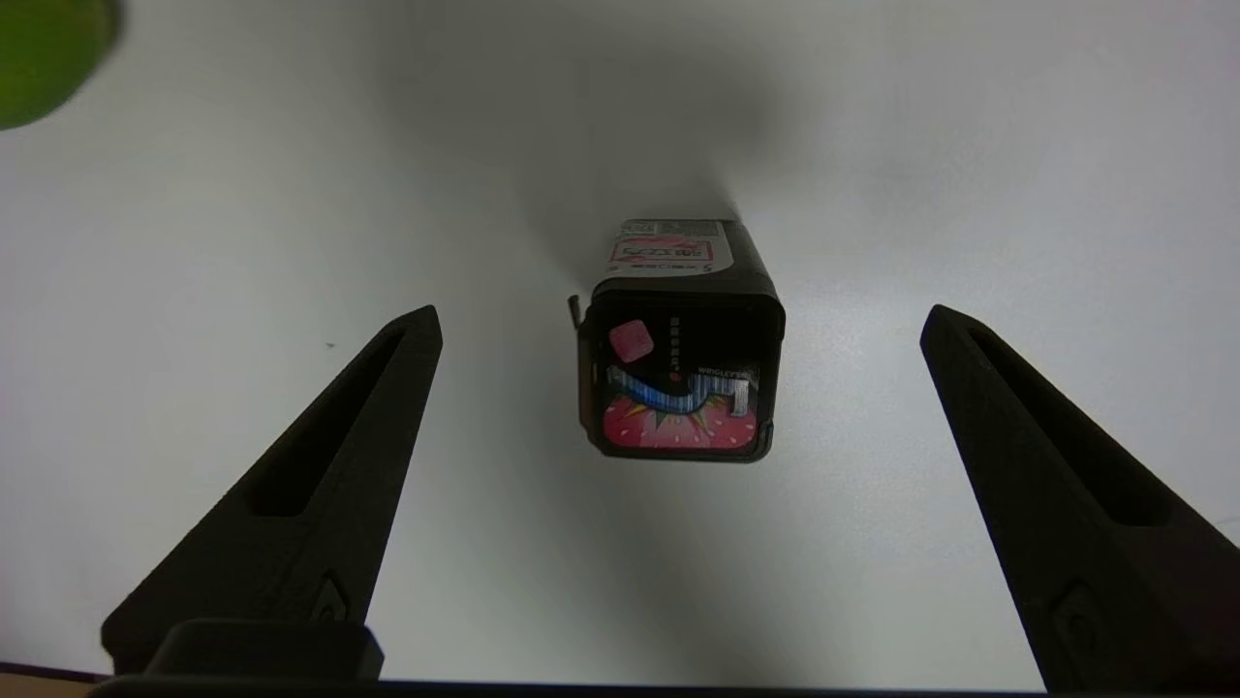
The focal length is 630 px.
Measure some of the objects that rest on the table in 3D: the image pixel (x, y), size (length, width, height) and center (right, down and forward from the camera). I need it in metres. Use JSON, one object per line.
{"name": "small black box", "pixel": [679, 340], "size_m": [0.044, 0.043, 0.084], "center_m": [0.016, -0.011, 0.173]}

